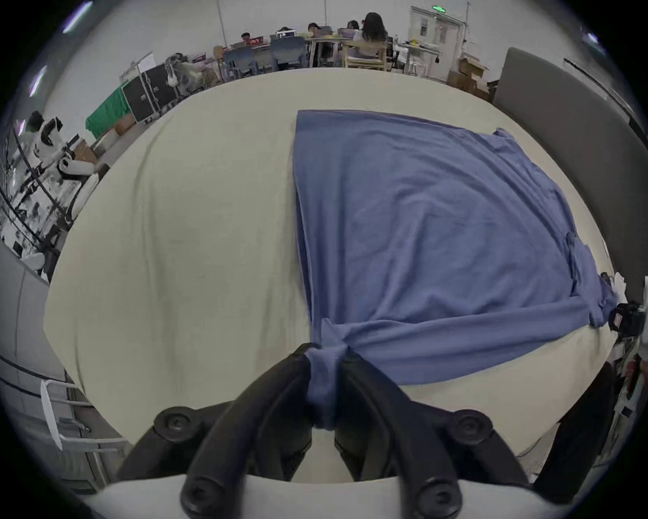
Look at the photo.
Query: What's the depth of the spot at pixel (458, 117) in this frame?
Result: About 409 mm
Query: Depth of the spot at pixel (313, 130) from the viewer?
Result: About 316 mm
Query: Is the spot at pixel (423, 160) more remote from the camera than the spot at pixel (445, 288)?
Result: Yes
